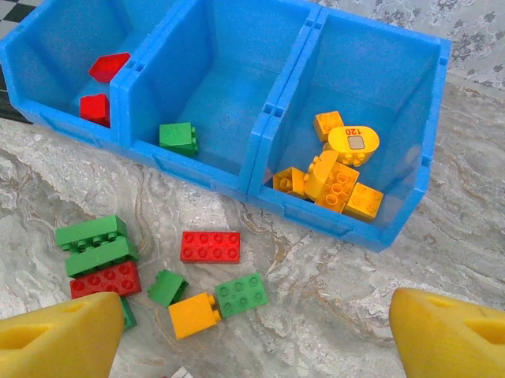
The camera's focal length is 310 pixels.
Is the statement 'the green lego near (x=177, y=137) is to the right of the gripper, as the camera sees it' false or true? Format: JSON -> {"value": "false"}
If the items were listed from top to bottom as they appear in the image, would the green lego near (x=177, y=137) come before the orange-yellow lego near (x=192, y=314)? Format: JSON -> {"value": "yes"}
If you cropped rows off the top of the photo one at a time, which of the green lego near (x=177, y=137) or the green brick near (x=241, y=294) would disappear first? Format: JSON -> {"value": "the green lego"}
